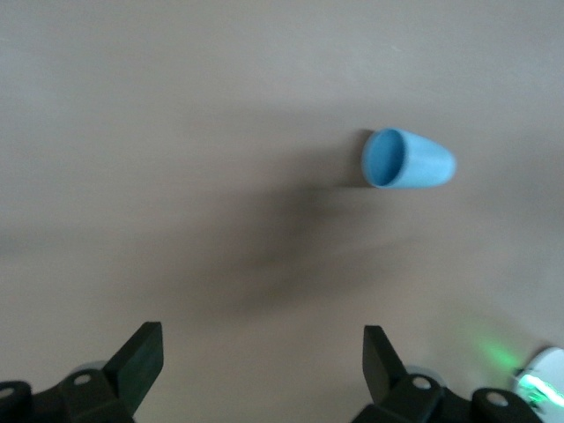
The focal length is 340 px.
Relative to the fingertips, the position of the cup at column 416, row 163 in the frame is higher.
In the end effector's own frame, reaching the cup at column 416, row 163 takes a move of 169 mm right, 103 mm up and 257 mm forward.
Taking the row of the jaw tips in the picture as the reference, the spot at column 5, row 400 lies below it.
